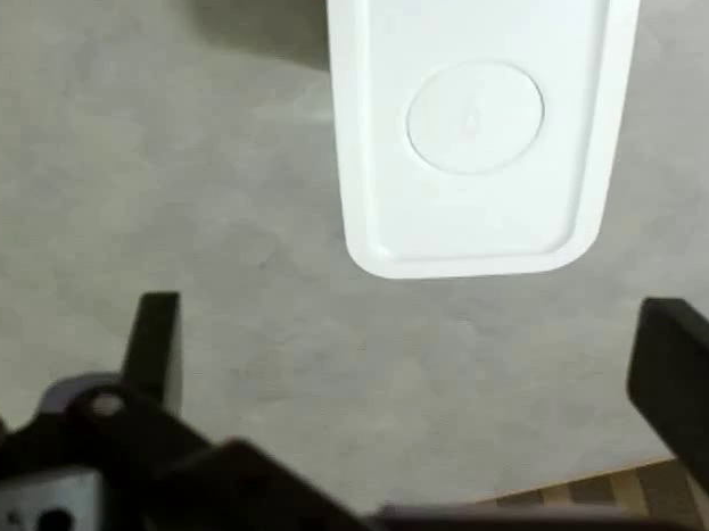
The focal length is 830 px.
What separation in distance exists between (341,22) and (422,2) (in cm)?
2.8

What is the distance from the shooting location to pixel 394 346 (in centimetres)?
65.5

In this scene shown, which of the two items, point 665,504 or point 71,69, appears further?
point 665,504

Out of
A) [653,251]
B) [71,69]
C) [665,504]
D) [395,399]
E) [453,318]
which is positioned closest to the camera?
[71,69]

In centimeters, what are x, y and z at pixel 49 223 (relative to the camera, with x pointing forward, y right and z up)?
(56.2, -21.3, 2.9)

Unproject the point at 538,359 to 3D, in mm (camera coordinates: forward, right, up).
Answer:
(668, 140, -72)

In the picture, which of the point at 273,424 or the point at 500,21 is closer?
the point at 500,21

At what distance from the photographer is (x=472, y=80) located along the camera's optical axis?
0.31 metres

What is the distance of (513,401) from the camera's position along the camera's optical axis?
0.70 meters

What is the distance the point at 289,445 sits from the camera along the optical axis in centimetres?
74.0

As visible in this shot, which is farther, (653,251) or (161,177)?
(653,251)

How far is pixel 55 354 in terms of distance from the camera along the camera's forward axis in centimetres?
65.4

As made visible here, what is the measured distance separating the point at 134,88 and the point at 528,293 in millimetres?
314

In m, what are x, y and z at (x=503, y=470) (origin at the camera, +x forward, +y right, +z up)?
(0.771, 0.130, -0.181)

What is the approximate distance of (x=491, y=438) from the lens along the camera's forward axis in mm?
737

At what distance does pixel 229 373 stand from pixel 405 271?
33.7 centimetres

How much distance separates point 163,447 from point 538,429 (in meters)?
0.66

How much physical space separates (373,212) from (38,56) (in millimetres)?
252

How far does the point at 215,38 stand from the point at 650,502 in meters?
0.55

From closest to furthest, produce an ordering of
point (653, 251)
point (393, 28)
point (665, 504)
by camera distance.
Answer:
point (393, 28) < point (653, 251) < point (665, 504)

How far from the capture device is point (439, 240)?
36.1cm

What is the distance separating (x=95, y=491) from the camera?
0.11 metres

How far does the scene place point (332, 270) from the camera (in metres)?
0.60
